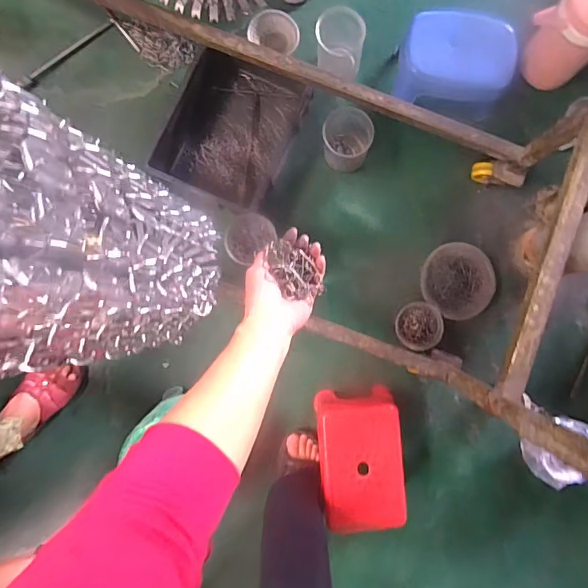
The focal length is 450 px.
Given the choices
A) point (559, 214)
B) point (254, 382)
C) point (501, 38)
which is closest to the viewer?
point (254, 382)

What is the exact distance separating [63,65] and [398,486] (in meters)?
1.162

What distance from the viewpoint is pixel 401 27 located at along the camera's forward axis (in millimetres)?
1030

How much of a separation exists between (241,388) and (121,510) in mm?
146

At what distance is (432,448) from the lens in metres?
1.005

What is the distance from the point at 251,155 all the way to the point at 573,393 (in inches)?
36.06

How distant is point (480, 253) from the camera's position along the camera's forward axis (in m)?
0.966

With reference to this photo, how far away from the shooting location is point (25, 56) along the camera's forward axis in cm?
109.3

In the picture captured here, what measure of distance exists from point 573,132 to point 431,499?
81.0 cm

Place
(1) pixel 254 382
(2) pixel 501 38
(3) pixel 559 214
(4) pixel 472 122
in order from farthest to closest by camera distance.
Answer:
(4) pixel 472 122
(2) pixel 501 38
(3) pixel 559 214
(1) pixel 254 382

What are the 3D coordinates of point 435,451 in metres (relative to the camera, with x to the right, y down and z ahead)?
(0.325, 0.356, 1.005)

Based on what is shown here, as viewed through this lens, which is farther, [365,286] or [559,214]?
[365,286]

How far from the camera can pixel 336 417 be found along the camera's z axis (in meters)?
0.895

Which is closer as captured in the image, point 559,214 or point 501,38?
point 559,214

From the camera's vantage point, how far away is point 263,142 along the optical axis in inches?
40.59

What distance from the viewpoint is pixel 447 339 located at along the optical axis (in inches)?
40.13

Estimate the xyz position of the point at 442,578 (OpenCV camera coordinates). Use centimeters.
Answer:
(34.1, 64.1, 101.5)

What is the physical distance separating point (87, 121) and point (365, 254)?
70.0 centimetres

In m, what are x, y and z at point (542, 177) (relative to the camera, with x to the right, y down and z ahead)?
(0.593, -0.278, 0.985)

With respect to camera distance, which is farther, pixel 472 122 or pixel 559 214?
pixel 472 122

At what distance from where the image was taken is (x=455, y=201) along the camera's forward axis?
1.025m

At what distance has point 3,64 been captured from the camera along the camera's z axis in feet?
3.526

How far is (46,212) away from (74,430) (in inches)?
35.69
